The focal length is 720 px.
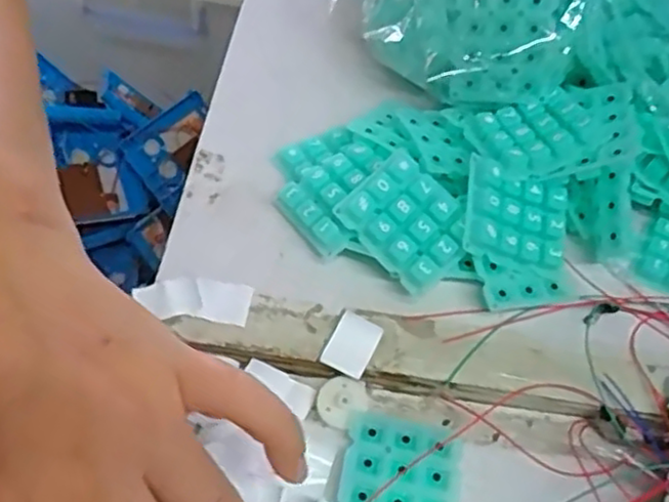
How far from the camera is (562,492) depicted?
0.31 meters

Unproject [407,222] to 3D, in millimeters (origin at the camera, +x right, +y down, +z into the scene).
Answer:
(34, -13, 339)

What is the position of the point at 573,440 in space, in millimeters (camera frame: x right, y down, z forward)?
(109, 87, 327)

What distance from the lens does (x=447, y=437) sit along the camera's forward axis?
31.8 centimetres

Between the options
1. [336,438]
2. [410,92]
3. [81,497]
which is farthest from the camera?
[410,92]

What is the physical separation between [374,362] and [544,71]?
0.17 metres

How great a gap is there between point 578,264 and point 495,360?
0.08 m

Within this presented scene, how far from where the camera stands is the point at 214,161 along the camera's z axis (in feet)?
1.26

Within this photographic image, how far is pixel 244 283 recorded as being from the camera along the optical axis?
34.2 centimetres

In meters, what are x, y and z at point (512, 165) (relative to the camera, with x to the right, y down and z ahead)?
(0.086, -0.041, 0.346)

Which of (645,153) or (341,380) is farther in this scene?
(645,153)

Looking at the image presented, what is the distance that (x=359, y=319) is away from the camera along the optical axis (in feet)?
1.11

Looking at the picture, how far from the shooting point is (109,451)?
20.7 centimetres

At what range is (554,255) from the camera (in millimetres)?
348

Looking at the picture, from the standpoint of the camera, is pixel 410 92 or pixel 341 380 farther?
pixel 410 92

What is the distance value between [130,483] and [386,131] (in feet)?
0.76

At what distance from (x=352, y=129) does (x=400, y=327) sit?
113 millimetres

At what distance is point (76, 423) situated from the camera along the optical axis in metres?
0.20

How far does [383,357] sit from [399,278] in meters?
0.04

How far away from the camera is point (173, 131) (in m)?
0.95

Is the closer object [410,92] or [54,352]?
[54,352]

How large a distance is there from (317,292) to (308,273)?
0.01 meters

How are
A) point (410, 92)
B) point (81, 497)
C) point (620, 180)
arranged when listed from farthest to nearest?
point (410, 92) → point (620, 180) → point (81, 497)
